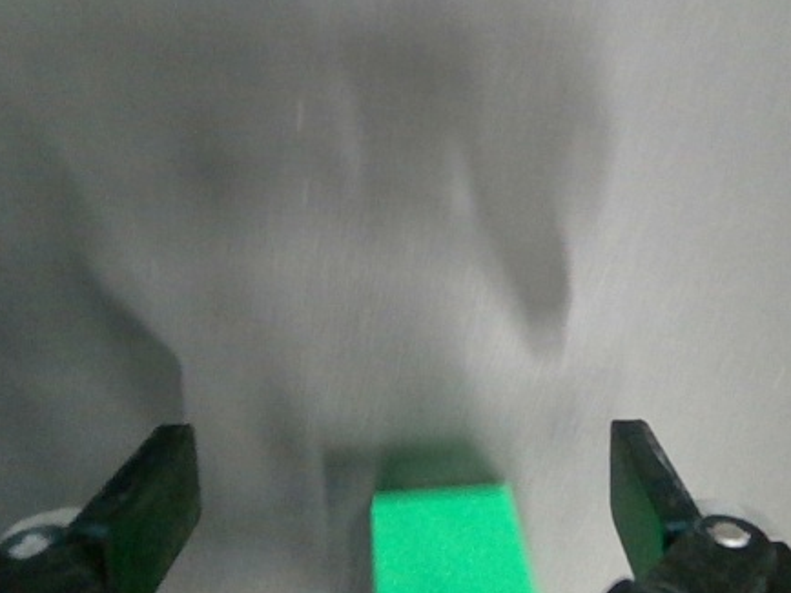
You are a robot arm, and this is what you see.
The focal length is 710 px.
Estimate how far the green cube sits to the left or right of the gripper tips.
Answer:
Right: 0.4 inches
